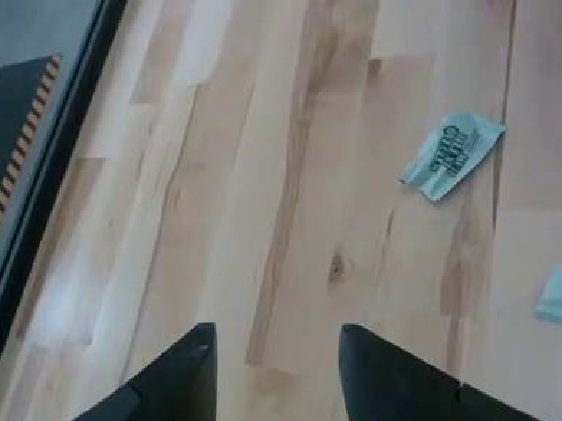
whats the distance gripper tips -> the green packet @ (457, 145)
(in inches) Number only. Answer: 8.5
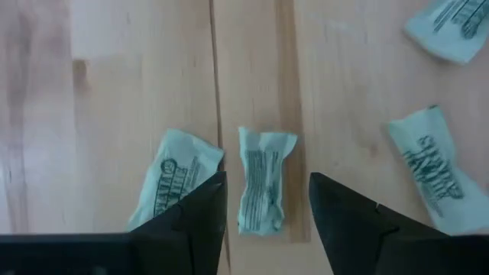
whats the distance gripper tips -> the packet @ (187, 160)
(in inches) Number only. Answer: 1.9
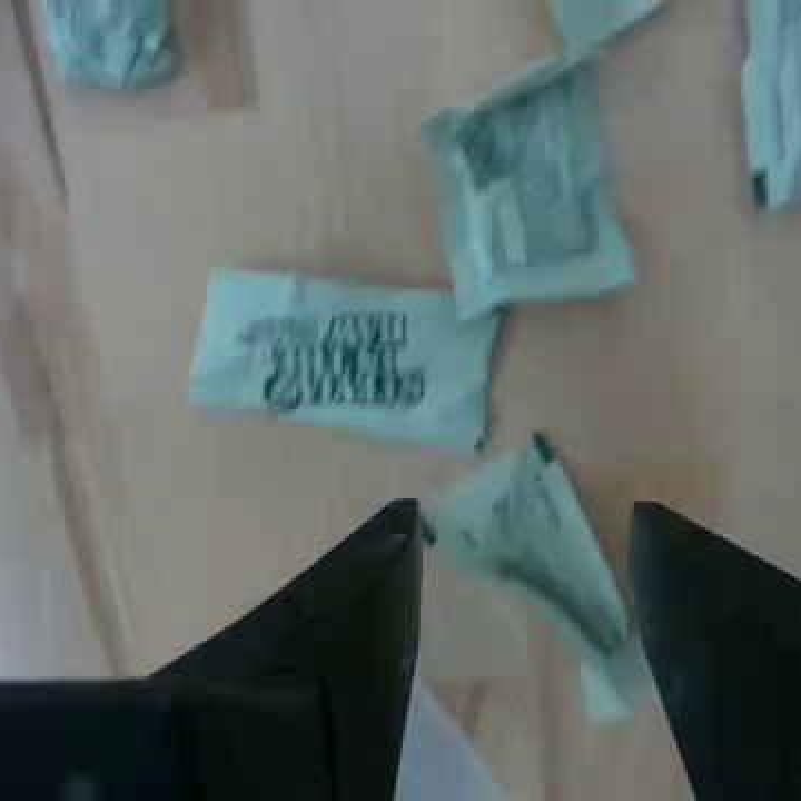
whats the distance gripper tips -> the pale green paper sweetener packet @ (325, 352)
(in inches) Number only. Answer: 2.3
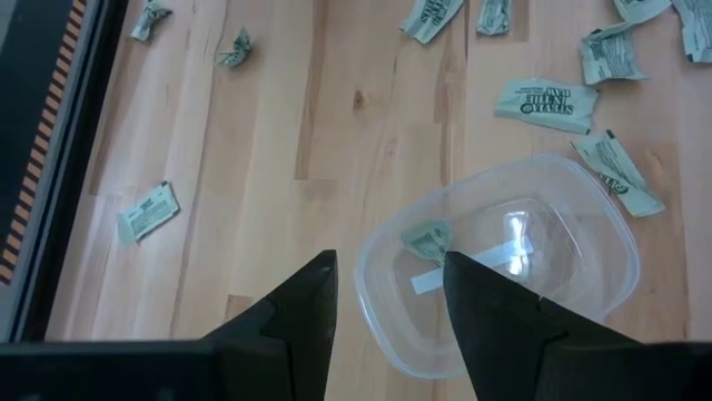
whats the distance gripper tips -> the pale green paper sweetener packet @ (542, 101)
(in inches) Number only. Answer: 7.9
